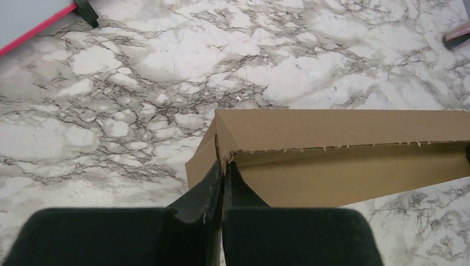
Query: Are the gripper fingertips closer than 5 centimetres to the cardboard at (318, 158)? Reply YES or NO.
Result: NO
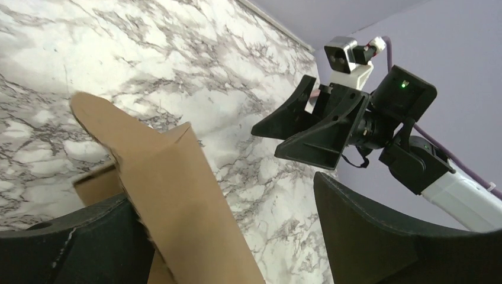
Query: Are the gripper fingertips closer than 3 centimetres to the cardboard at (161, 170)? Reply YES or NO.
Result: NO
